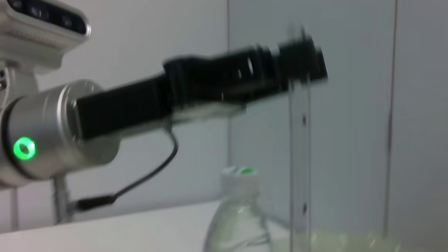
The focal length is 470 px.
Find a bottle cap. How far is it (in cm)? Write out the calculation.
Position in the image: (239, 179)
Endpoints: (222, 181), (258, 181)
Size in the image = 258 - 222 = 36 px
True size ≈ 2.8 cm
Distance from the camera = focal length × true size / size in the image = 470 × 2.8 / 36 = 36.6 cm
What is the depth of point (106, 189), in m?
0.821
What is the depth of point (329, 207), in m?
0.687
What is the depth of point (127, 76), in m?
0.811
